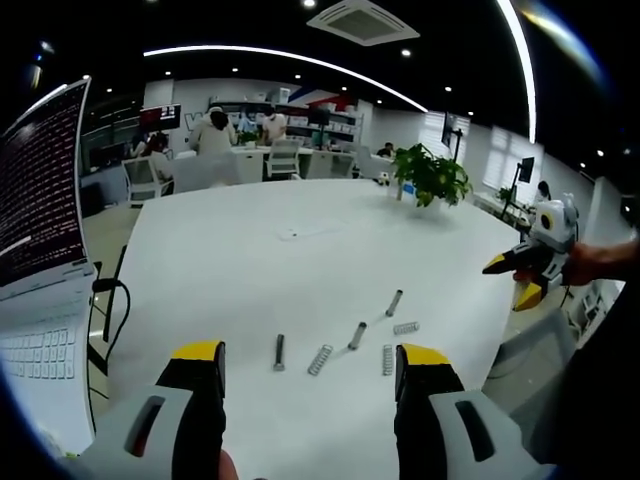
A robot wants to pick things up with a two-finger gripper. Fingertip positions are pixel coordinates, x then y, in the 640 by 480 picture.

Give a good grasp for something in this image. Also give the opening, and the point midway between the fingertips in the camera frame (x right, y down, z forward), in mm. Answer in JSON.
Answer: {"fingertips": [[268, 351], [290, 352]], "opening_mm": 32, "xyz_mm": [-53, 151, 282]}

